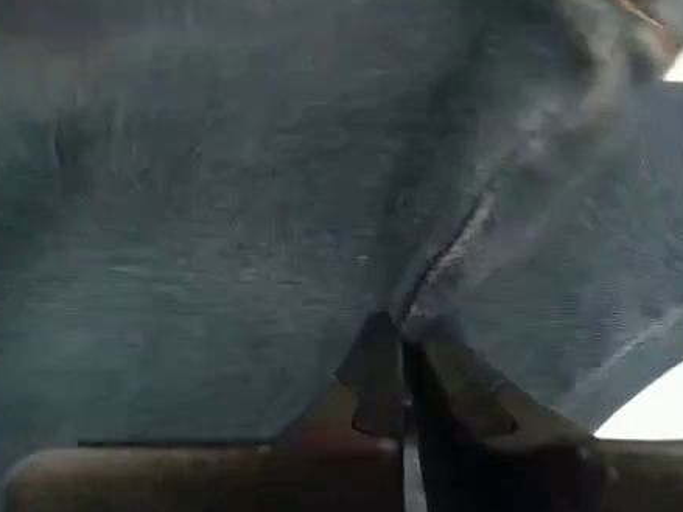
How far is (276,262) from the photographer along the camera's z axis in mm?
136

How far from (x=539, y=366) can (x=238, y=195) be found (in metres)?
0.091

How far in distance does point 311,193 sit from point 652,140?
3.72 inches

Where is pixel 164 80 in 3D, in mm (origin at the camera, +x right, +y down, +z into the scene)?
(-47, -47, 134)

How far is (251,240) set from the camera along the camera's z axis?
0.137 meters

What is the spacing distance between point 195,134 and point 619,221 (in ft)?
0.381

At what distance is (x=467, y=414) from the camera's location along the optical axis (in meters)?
0.064

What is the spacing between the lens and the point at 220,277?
135 mm

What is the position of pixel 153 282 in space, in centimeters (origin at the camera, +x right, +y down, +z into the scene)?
(-5.0, 0.7, 13.6)

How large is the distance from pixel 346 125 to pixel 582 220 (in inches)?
2.67

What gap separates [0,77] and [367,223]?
0.342 feet

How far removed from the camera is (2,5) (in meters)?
0.133

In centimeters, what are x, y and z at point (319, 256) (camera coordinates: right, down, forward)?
(-0.6, 0.0, 13.6)

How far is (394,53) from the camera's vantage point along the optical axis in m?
0.136

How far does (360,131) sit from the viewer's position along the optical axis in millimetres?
135

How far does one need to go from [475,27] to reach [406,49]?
2.0cm

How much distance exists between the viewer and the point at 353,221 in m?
0.136

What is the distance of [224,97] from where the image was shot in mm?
135
